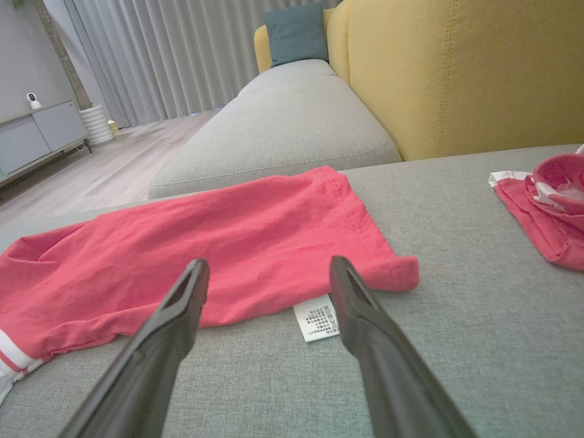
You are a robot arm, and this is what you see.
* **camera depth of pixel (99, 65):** 11.4 feet
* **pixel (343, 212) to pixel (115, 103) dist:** 14.2 feet
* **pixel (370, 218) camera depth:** 0.9 feet
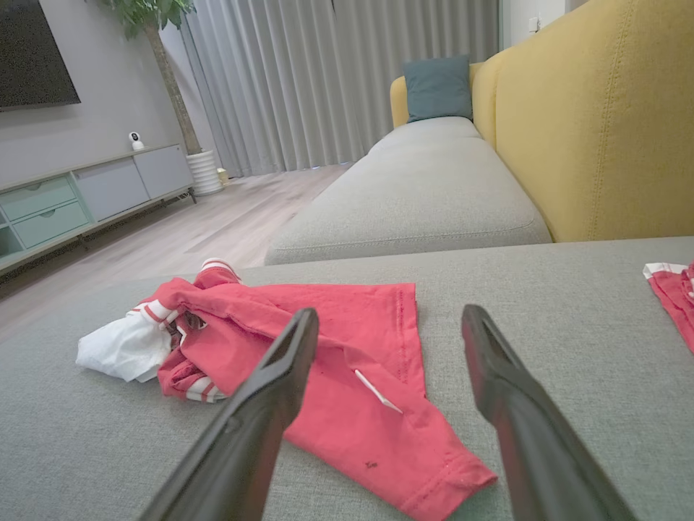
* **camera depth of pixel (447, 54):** 10.8 feet
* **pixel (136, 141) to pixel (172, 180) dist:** 1.5 feet
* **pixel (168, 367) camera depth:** 0.9 feet
